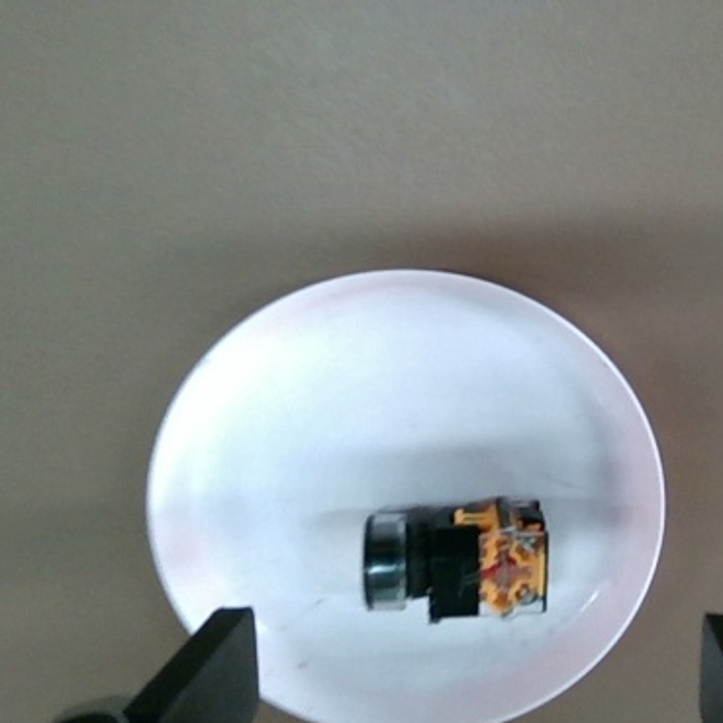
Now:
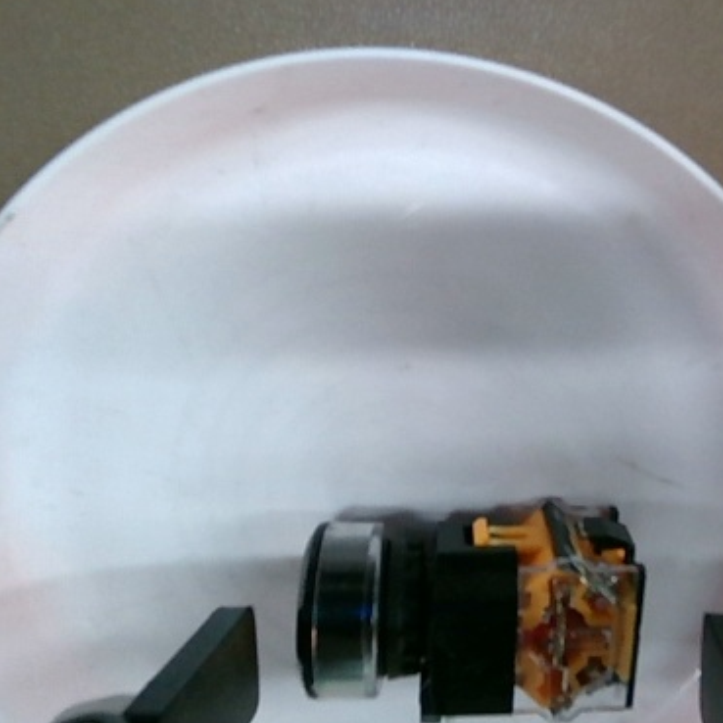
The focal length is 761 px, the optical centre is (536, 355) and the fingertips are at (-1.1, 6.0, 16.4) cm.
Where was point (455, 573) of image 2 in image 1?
[445, 540]
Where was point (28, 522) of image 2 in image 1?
[202, 520]
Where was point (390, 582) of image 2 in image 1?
[410, 545]
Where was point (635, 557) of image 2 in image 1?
[545, 527]
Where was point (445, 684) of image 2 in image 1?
[442, 603]
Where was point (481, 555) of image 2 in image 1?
[459, 529]
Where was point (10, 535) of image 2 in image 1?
[192, 527]
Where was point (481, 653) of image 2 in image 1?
[460, 585]
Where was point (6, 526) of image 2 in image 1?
[191, 522]
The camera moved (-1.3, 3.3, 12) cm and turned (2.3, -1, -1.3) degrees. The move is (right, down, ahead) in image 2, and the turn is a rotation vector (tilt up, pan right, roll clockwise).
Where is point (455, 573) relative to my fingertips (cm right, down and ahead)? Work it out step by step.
In image 1: (445, 540)
Lens distortion: small
Corrected for the turn = (445, 540) rotated by (-2.3, 1, 1.3) degrees = (453, 570)
Shift in y = 570 - 573 = -3 px, too small to triangulate
Depth ≈ 14.4 cm
Right of the camera = (x - centre x) × depth / focal length = (455 - 536) × 14.4 / 761 = -1.5 cm
Down from the camera = (y - centre y) × depth / focal length = (573 - 355) × 14.4 / 761 = 4.1 cm
Offset = (right, down, depth) - fingertips = (-1.5, 4.1, 14.4) - (-1.1, 6.0, 16.4) = (-0.4, -1.9, -2.0) cm
Is that point where the fingertips would close? no
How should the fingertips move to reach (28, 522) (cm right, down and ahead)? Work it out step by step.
In image 1: (202, 520)
Lens distortion: small
Corrected for the turn = (202, 520) rotated by (-2.3, 1, 1.3) degrees = (211, 543)
Shift in x = 211 - 28 = 183 px
Pixels from centre = 211 - 536 = -325 px
Depth = (focal length × move right - pixels from centre × move ahead) / shift = (761 × (-1.3) - (-325) × 12) / 183 = (-989.3 - (-3900)) / 183 = 2910.7 / 183 = 15.9 cm
Right of the camera = (x - centre x) × depth / focal length = (28 - 536) × 15.9 / 761 = -10.6 cm
Down from the camera = (y - centre y) × depth / focal length = (522 - 355) × 15.9 / 761 = 3.5 cm
Offset = (right, down, depth) - fingertips = (-10.6, 3.5, 15.9) - (-1.1, 6.0, 16.4) = (-9.5, -2.5, -0.5) cm
Is that point where the fingertips would close? no
